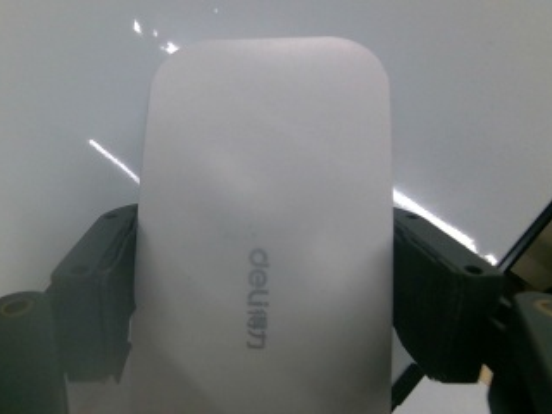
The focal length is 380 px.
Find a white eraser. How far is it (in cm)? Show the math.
Pixel: (261, 325)
Edge pixels: (140, 225), (392, 225)
Size in the image = 392 - 140 = 252 px
Actual size ≈ 5.8 cm
Distance = focal length * actual size / size in the image = 380 * 5.8 / 252 = 8.7 cm
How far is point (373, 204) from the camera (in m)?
0.09
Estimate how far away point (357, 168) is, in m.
0.09
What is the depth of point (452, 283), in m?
0.07
